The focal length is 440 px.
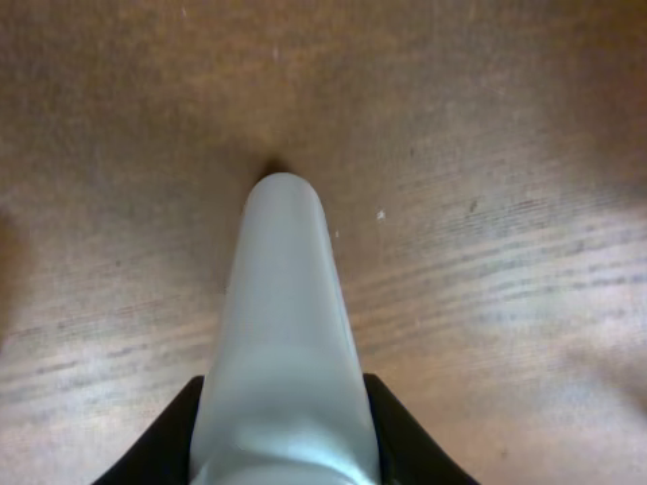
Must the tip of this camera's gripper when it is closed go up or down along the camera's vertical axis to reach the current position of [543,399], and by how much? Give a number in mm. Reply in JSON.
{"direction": "down", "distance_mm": 36}

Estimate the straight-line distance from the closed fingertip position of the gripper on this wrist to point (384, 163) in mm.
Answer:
85

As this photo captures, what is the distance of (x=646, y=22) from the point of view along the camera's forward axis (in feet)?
0.441

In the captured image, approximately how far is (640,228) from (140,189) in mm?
178

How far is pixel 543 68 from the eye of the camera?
13.8cm

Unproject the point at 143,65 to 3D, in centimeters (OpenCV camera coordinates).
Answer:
(-5.5, -5.4, 12.9)

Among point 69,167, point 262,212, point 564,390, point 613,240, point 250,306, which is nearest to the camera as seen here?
point 250,306

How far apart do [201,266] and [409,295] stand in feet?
0.261

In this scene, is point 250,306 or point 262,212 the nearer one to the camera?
point 250,306

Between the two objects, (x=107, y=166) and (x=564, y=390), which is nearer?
(x=107, y=166)

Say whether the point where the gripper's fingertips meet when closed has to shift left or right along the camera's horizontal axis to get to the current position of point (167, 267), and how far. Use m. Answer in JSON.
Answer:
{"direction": "left", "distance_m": 0.049}

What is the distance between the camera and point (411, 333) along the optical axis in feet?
0.589

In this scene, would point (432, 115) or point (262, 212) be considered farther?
point (432, 115)

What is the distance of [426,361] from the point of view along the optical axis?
18.7 cm

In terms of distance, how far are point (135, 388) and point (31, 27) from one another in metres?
0.141

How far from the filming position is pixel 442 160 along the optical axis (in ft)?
0.488

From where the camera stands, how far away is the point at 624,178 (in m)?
0.156

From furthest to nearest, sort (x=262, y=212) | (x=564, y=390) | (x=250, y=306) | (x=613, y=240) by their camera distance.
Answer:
(x=564, y=390) → (x=613, y=240) → (x=262, y=212) → (x=250, y=306)

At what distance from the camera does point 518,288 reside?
0.174m

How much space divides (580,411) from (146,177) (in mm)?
212

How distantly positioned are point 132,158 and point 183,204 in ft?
0.073

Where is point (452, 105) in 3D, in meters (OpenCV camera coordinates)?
(0.040, -0.043, 0.141)

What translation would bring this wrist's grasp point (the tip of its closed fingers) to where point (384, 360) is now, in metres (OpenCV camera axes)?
(0.033, 0.015, 0.090)

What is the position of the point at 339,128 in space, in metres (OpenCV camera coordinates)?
(0.005, -0.036, 0.141)

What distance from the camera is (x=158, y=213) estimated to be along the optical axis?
0.148 meters

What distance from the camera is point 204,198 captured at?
148 millimetres

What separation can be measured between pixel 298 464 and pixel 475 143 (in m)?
0.118
